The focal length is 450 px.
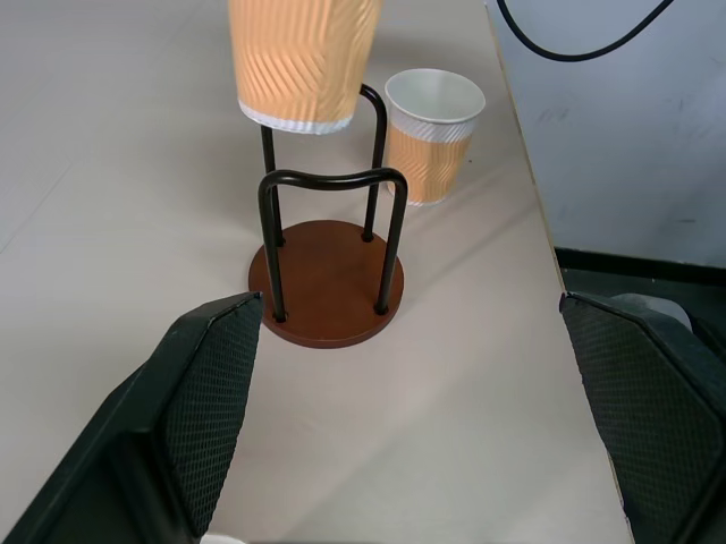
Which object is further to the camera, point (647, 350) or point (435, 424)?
point (435, 424)

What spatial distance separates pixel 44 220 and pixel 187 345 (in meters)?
0.336

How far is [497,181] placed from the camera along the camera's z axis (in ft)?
1.280

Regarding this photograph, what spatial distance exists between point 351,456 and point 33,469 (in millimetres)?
162

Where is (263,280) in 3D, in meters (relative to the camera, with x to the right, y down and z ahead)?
(-0.067, 0.004, 0.301)

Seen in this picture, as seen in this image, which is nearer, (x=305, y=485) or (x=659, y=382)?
(x=659, y=382)

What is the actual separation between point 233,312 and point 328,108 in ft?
0.454

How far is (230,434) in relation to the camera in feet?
0.275

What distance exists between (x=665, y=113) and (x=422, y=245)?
2.759 ft

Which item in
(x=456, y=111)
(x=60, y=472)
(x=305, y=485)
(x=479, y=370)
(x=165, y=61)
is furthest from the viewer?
(x=165, y=61)

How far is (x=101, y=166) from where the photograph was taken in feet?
1.210

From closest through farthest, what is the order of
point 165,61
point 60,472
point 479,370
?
point 60,472 < point 479,370 < point 165,61

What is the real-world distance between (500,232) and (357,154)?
0.143 metres

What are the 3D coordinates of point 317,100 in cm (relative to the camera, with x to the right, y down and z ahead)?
(-2.0, -7.6, 19.3)

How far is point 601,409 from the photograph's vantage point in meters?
0.086

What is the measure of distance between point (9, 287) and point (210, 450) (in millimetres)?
302

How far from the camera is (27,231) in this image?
1.053 feet

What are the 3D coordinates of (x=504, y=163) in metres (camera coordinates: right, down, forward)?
(0.128, -0.101, 0.406)

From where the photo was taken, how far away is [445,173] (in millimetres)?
342

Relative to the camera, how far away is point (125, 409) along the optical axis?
61mm

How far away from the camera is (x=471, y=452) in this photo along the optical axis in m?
0.247

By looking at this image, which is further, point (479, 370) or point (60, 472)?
point (479, 370)

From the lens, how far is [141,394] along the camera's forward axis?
0.063m
